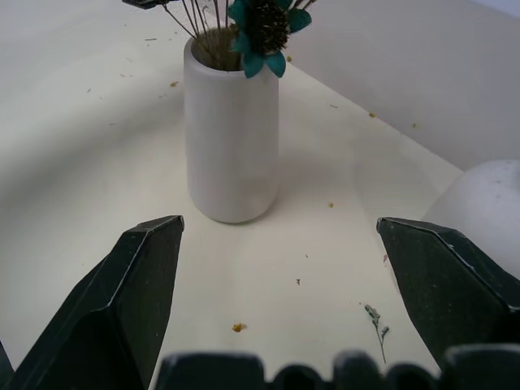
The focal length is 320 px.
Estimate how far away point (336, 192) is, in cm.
31.3
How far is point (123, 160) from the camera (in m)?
0.309
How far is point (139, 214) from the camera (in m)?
0.276
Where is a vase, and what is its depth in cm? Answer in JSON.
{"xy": [230, 109], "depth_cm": 19.0}
